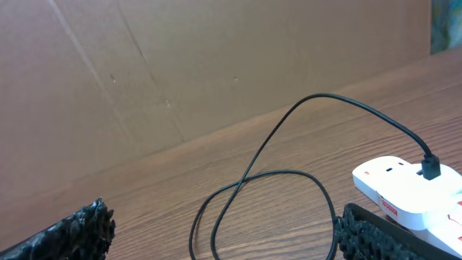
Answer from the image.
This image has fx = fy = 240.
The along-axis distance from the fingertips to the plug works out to 0.112 metres.
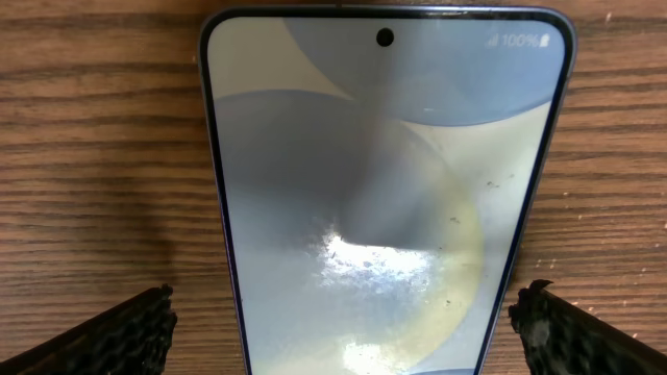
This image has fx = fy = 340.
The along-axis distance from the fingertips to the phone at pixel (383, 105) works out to 0.005 metres.
